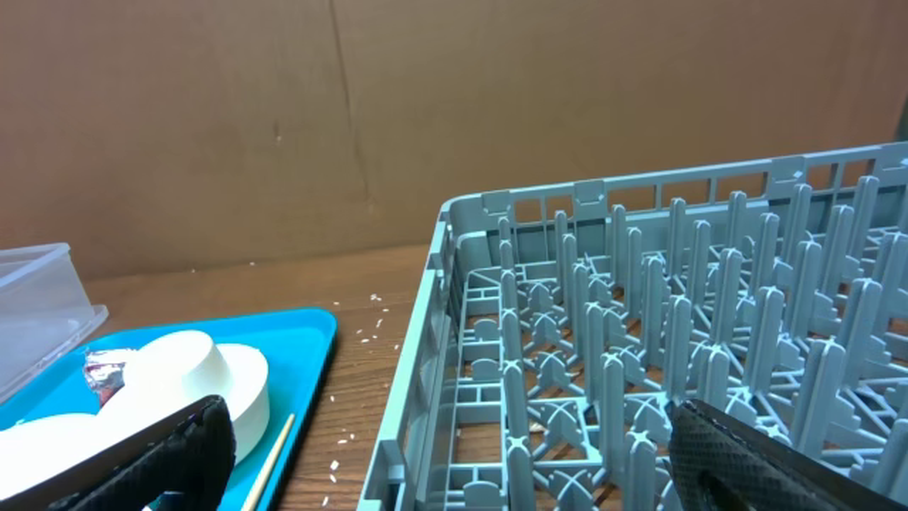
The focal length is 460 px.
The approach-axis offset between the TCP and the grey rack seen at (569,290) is 28.3 centimetres.
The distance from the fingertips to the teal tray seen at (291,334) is 41.7 centimetres.
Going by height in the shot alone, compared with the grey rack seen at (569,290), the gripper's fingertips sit lower.
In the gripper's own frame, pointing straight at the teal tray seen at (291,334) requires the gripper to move down.
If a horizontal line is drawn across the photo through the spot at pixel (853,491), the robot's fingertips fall above it.
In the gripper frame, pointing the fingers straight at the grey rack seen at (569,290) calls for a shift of 10.3 centimetres right and 12.6 centimetres down.
